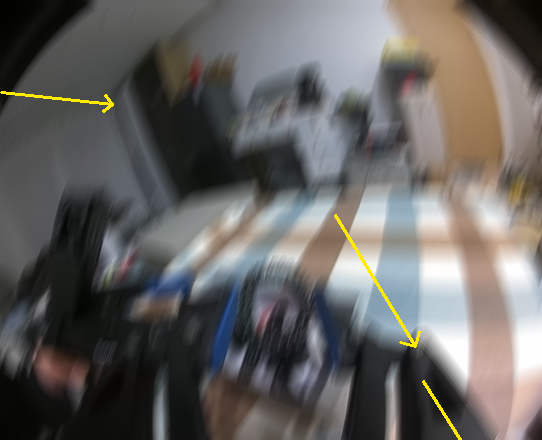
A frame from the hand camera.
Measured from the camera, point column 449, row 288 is 7 in away.
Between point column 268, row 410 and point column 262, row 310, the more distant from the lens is point column 262, row 310.
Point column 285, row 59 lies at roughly 59 in from the camera.
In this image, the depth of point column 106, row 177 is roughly 91 in.
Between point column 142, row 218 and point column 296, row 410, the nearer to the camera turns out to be point column 296, row 410.
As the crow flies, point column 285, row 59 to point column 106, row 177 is 116 in.
